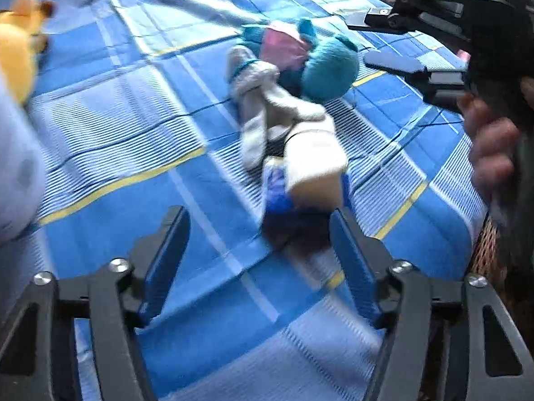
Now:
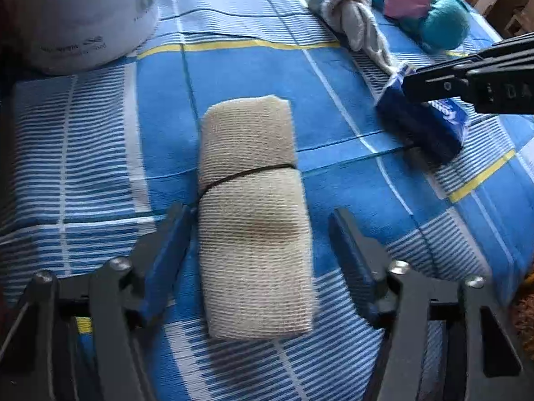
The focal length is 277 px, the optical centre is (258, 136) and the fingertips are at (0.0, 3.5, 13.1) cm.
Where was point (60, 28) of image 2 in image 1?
out of view
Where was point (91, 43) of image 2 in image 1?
[6, 226]
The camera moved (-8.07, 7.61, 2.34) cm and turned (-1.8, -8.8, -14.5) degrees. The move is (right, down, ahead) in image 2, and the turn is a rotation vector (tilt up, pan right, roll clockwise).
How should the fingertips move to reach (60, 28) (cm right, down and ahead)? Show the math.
Same point in image 1: out of view, so can't triangulate
Depth by eye ≈ 12.6 cm
Right of the camera ≈ -11.9 cm
Down from the camera ≈ -6.5 cm
Offset = (right, down, depth) - fingertips = (-11.9, -6.5, 12.6) - (0.0, 3.5, 13.1) = (-11.9, -10.0, -0.5) cm
Between the fingers? no
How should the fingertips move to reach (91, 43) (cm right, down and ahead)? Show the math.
Same point in image 1: (6, 226)
Lens distortion: too large to triangulate
Depth by eye ≈ 14.6 cm
Right of the camera ≈ -10.6 cm
Down from the camera ≈ -5.9 cm
Offset = (right, down, depth) - fingertips = (-10.6, -5.9, 14.6) - (0.0, 3.5, 13.1) = (-10.6, -9.4, 1.5) cm
Between the fingers? no
